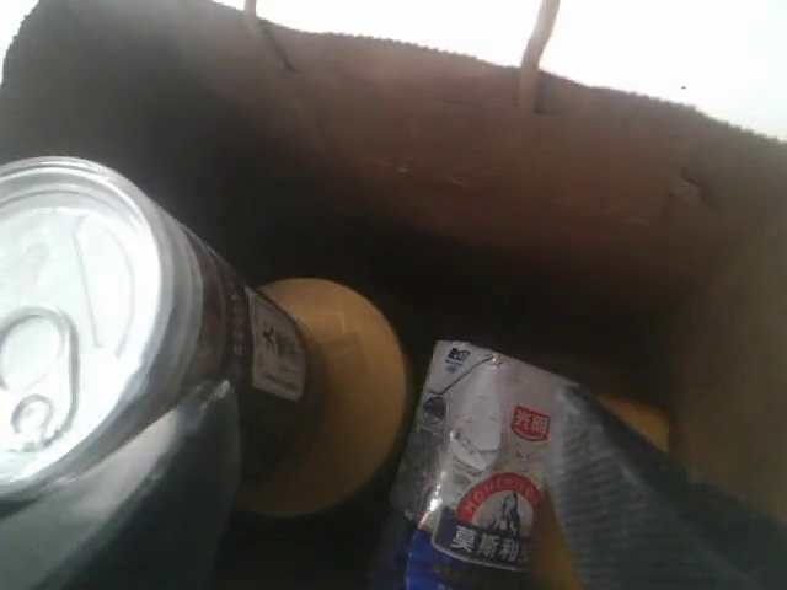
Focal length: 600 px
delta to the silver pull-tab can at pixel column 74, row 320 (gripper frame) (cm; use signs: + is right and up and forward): [-6, 2, 1]
